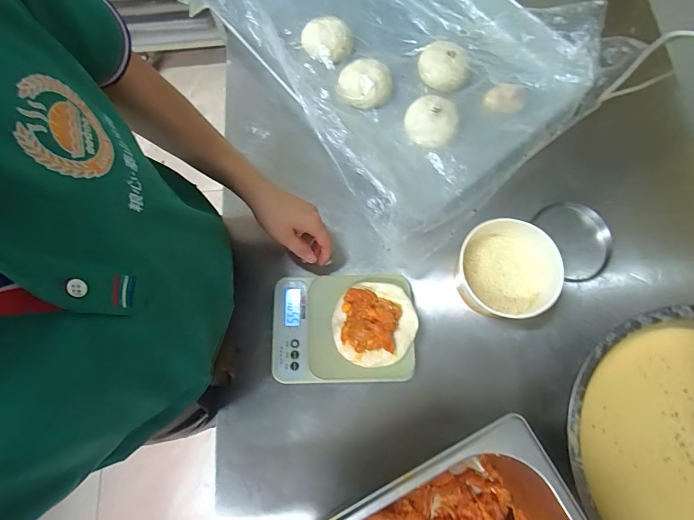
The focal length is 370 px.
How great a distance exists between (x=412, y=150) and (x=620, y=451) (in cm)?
45.5

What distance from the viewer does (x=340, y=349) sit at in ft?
1.597

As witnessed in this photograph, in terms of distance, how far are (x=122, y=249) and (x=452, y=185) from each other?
414mm

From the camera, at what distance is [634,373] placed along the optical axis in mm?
453

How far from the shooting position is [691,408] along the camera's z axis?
443mm

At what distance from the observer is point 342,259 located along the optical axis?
0.570 metres

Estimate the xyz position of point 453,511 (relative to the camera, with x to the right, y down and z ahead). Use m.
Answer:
(0.133, 0.314, 0.467)

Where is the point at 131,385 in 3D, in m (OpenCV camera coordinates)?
(-0.145, 0.085, 0.252)

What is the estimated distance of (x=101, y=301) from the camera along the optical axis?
0.218 m

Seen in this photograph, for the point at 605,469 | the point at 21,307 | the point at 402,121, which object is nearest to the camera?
the point at 21,307

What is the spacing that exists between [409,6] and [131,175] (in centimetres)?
65.4

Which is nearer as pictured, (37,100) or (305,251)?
(37,100)

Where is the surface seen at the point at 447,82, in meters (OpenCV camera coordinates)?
(0.164, -0.290, 0.610)

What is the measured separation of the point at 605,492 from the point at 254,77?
79.7 centimetres

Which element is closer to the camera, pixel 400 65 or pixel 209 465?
pixel 400 65

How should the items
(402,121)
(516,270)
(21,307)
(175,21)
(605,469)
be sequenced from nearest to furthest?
1. (21,307)
2. (605,469)
3. (516,270)
4. (402,121)
5. (175,21)

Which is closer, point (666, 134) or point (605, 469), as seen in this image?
point (605, 469)

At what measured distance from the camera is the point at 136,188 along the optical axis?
0.243 meters

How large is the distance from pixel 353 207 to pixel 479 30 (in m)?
0.373

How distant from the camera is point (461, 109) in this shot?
0.578m

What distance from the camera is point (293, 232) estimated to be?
47.1 centimetres

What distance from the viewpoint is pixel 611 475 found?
42.7 cm

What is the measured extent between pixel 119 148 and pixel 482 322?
492 mm
